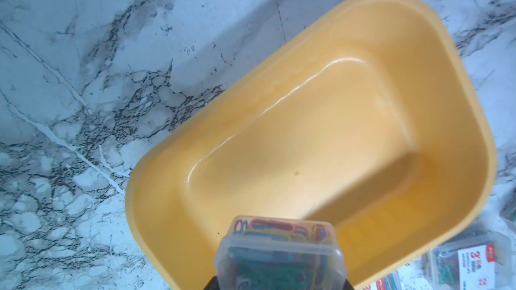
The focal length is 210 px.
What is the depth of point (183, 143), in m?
0.147
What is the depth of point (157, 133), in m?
0.196
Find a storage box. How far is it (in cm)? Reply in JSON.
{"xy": [452, 86], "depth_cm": 12.8}
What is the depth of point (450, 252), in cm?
19.6
